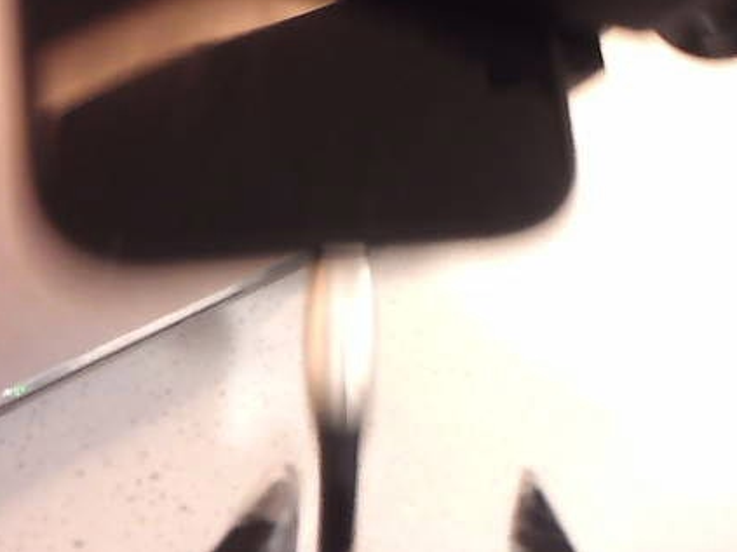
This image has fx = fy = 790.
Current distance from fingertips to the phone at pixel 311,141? I estimate 4.9cm.
